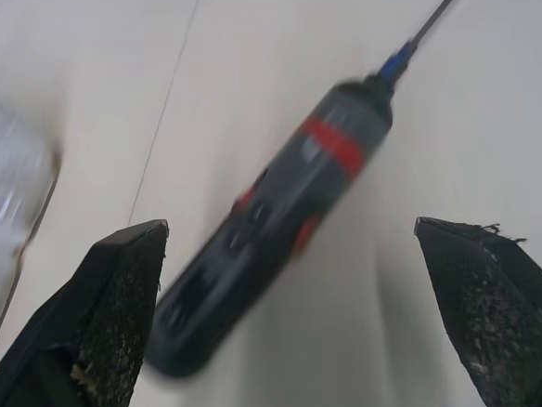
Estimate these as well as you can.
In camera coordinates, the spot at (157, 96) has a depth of 24.7 centimetres.
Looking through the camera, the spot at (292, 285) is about 16.3 centimetres away.
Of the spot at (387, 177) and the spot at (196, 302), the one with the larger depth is the spot at (387, 177).
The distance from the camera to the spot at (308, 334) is 15.3 centimetres.
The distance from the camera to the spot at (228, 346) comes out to 16.1 centimetres.
